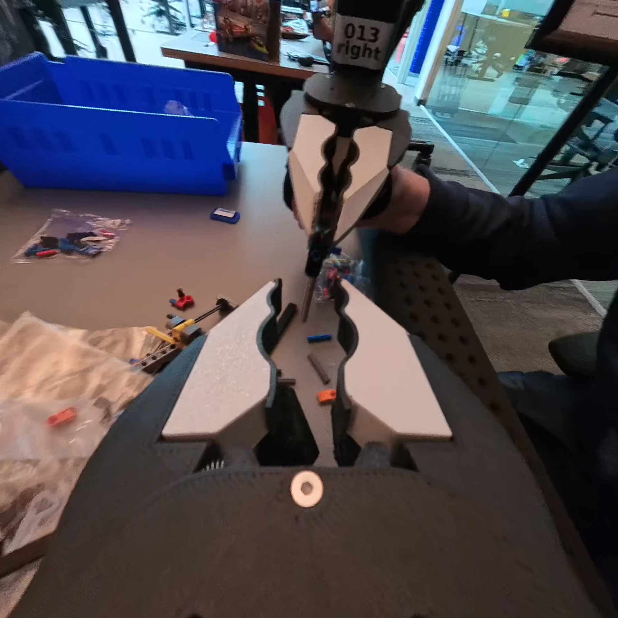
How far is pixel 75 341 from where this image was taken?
0.176m

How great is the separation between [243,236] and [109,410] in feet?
0.766

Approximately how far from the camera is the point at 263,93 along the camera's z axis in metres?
1.524

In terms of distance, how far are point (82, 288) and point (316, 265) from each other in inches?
10.25

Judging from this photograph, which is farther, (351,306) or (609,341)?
(609,341)

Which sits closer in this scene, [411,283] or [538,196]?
[411,283]

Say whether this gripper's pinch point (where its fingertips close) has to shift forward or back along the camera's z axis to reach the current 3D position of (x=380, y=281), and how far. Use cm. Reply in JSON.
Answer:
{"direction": "forward", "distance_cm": 14.0}

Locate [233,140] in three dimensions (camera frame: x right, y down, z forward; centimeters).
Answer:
(-11.5, -25.7, 39.6)

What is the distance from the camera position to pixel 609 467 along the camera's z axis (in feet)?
0.763

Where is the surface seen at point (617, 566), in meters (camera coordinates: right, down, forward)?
(0.286, 0.238, 0.240)

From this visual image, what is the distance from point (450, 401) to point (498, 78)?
490.2 centimetres

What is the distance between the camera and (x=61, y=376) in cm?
18.7

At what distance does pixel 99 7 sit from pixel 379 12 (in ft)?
15.071

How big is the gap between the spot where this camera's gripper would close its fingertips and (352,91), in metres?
0.151

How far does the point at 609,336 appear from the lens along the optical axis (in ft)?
0.880

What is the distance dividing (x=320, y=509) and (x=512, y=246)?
38.7cm

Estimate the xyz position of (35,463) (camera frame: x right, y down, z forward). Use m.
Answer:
(-0.175, 0.099, 0.167)

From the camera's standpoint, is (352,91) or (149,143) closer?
(352,91)

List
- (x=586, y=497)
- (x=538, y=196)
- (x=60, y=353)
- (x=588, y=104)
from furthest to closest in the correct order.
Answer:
1. (x=538, y=196)
2. (x=588, y=104)
3. (x=586, y=497)
4. (x=60, y=353)

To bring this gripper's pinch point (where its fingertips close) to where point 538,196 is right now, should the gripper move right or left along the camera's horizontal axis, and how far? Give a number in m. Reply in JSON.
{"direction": "right", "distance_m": 2.025}

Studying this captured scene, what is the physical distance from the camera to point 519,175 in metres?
2.426

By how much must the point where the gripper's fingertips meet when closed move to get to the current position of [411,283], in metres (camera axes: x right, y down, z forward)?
(0.114, -0.013, 0.138)

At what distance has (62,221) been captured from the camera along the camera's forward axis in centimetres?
31.5

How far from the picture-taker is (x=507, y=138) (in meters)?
2.972

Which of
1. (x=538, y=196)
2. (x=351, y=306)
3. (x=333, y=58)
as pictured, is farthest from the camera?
(x=538, y=196)

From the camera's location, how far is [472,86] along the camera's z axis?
3.301 m

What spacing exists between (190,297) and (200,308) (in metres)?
0.014
